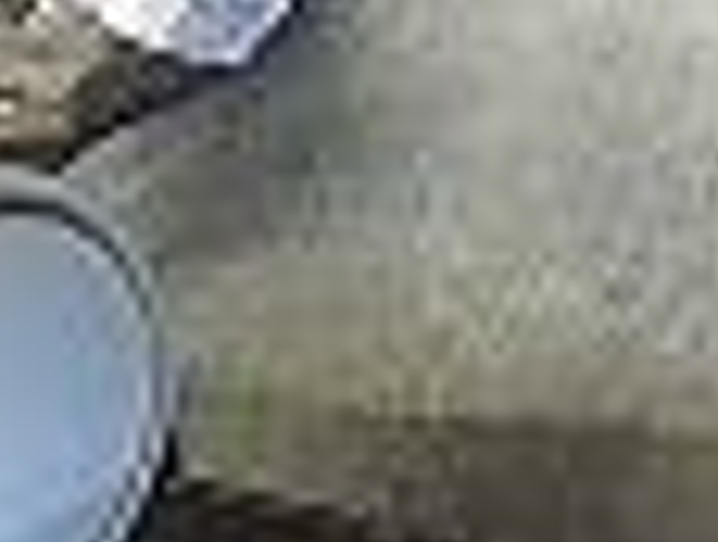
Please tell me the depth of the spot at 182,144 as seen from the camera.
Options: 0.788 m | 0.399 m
0.788 m
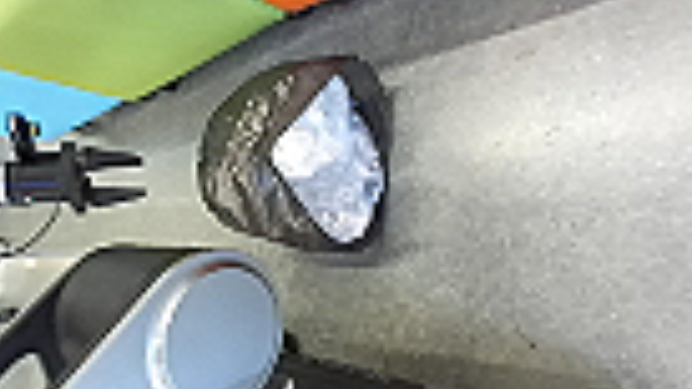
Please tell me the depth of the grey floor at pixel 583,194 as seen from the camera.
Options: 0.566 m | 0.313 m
0.566 m
